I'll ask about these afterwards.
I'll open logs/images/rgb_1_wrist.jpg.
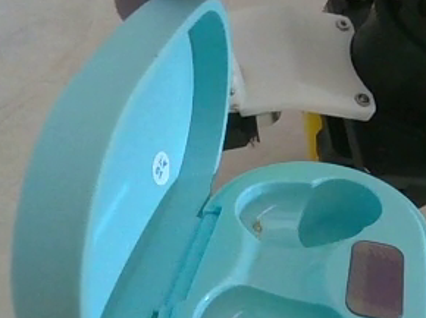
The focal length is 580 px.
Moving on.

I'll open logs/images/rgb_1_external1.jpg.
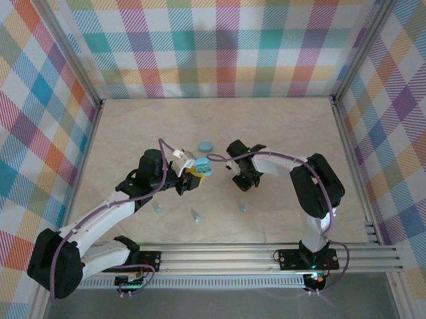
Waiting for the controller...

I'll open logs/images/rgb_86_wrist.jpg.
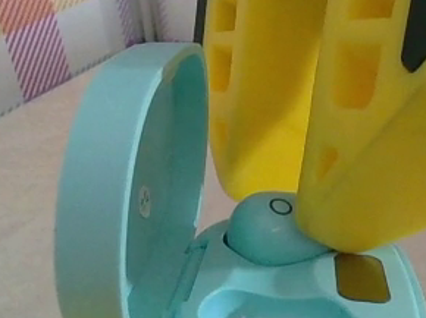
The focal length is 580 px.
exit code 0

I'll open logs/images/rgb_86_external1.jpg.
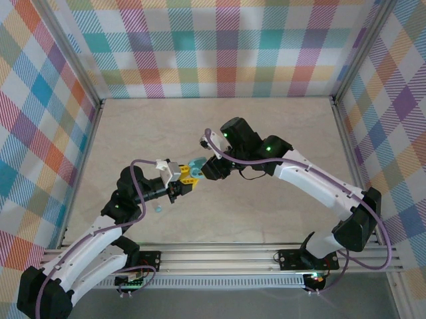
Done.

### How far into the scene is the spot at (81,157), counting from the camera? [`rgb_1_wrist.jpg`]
6.1 centimetres.

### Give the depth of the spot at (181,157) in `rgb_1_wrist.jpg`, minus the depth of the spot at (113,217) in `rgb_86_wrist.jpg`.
4.5 centimetres.

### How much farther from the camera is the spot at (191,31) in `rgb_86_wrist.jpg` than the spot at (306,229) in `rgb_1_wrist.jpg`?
83.4 centimetres.

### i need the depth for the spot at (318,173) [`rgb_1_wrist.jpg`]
10.4 centimetres.

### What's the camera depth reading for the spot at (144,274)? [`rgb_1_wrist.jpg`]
8.8 centimetres.

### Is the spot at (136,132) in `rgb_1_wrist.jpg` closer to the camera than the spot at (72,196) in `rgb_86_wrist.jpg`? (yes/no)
No.

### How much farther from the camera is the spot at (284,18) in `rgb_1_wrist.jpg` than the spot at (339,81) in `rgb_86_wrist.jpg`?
15.1 centimetres.

